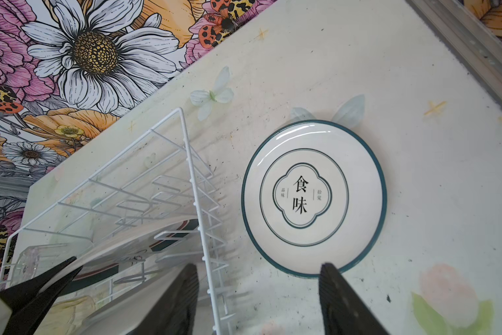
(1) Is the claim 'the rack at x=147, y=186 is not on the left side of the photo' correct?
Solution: No
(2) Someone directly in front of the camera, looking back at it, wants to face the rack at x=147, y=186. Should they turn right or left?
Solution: Right
